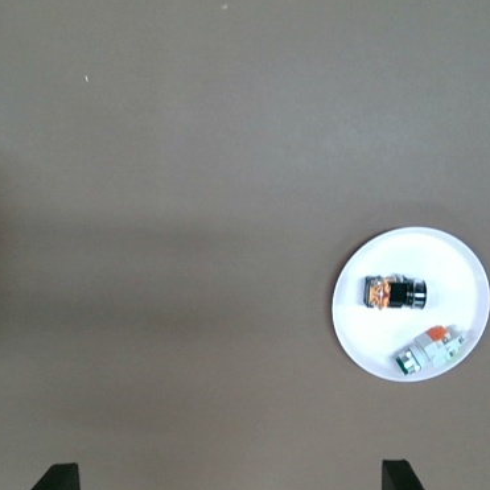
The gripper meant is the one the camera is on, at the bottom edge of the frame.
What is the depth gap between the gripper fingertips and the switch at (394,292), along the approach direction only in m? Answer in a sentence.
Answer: I'd say 0.414 m.
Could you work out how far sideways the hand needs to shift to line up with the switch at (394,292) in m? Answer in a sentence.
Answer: That's 0.161 m right.
